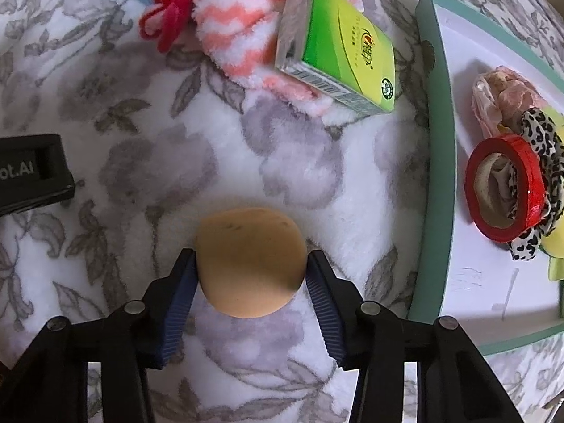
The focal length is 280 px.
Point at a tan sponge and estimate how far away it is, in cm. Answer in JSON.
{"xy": [252, 261], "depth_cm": 10.4}
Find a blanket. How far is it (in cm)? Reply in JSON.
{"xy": [156, 145], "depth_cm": 13.9}
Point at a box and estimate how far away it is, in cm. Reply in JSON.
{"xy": [334, 52], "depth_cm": 10.1}
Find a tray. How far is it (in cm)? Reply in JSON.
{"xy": [436, 145], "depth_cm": 12.5}
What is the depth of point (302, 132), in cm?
13.8
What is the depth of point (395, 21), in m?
0.154
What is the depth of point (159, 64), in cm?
14.8
